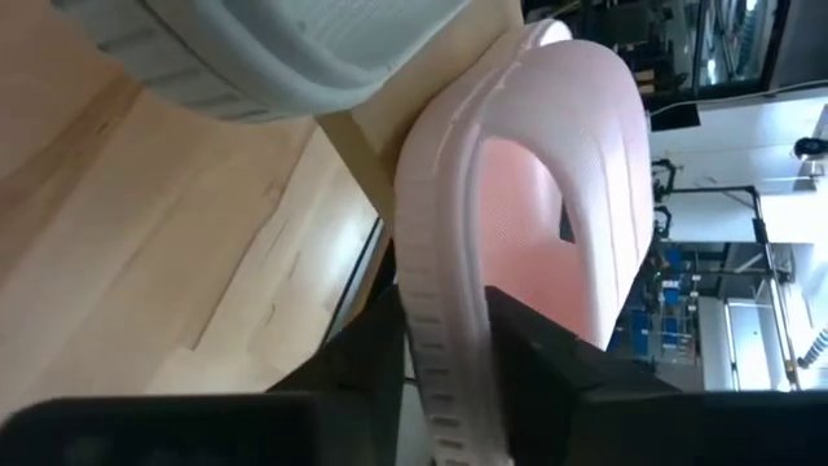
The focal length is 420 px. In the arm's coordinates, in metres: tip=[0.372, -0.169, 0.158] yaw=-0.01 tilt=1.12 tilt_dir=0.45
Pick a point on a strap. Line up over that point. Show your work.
Strap: pixel (602, 154)
Going straight down, the gripper lands at: (107, 279)
Error right in the picture ≈ 0.022 m
Error up in the picture ≈ 0.039 m
Picture right, in the arm's axes = (cos(yaw), sin(yaw)) = (cos(-0.01), sin(-0.01)) = (1.000, -0.010)
Picture up, in the arm's axes = (-sin(yaw), cos(yaw)) = (0.010, 1.000)
Move = error right × picture right + error up × picture up = 0.022 × (1.000, -0.010) + 0.039 × (0.010, 1.000) = (0.022, 0.039) m
Target = tip + move = (0.372, -0.169) + (0.022, 0.039) = (0.394, -0.130) m
Distance to move = √(0.022² + 0.039²) = 0.045 m
Lined up before moving (within 0.02 m)? 0.045 ≥ 0.02, so no
